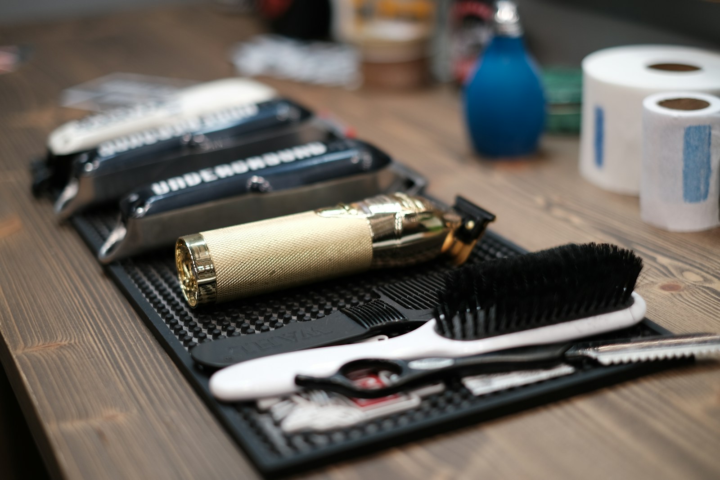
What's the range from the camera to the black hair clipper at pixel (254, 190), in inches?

Its depth is about 27.2 in.

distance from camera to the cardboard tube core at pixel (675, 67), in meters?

About 0.757 m from the camera.

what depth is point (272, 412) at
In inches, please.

Somewhere near 20.9 in.

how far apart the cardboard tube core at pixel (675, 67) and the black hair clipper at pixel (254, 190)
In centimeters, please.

Estimated: 28.3 cm.

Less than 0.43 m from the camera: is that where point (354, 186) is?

no

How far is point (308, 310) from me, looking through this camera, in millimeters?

It's 616 mm away.

